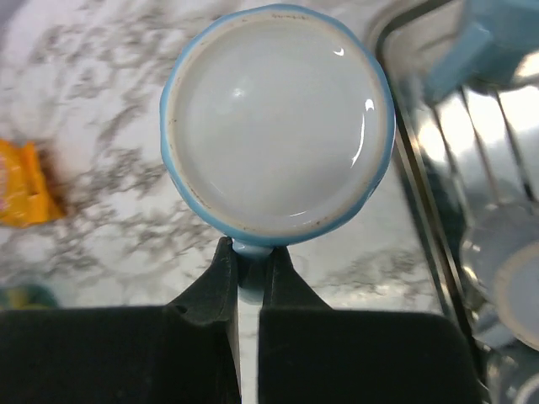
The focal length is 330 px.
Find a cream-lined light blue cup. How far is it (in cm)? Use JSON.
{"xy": [275, 108], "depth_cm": 10.4}
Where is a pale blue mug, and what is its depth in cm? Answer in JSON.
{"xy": [498, 34], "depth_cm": 17.9}
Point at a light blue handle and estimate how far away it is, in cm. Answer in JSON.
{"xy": [466, 56], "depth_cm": 19.9}
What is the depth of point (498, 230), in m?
0.27
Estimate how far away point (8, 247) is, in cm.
60.3
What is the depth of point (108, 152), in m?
0.46
